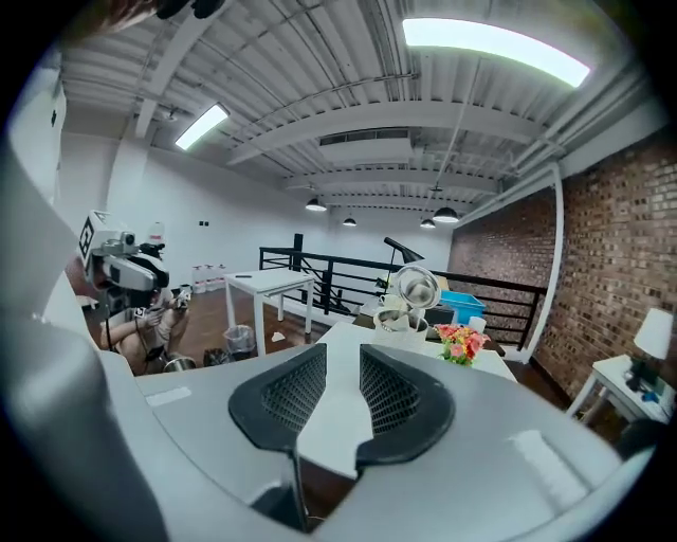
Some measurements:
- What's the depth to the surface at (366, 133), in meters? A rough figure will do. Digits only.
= 1.95
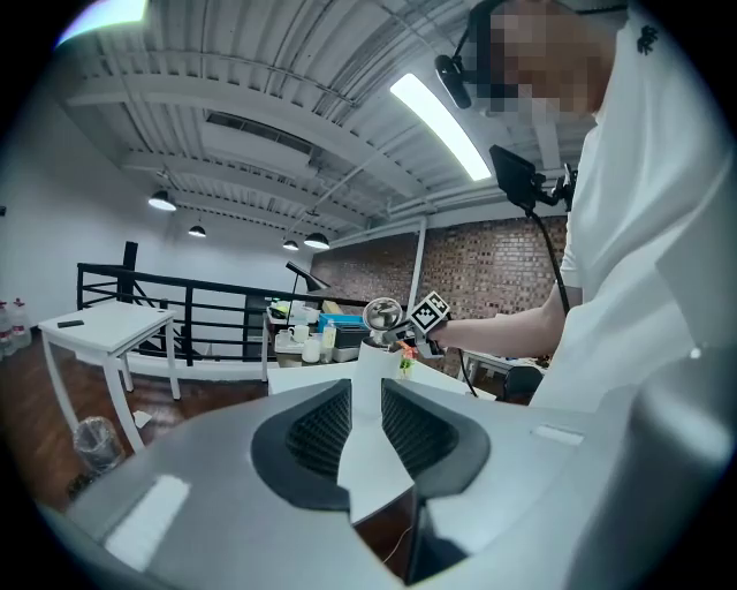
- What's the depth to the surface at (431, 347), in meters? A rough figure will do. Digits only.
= 0.43
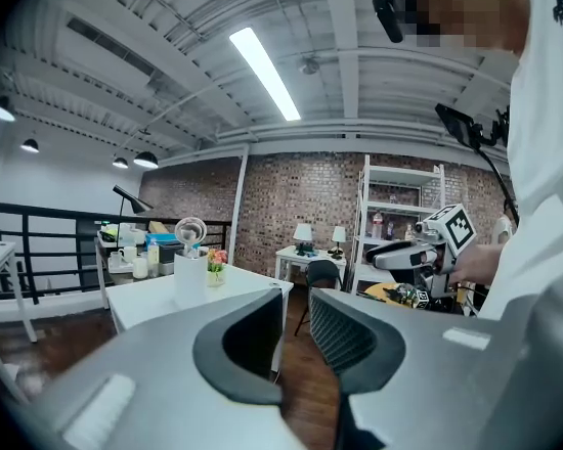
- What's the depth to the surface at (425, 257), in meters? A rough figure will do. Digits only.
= 0.19
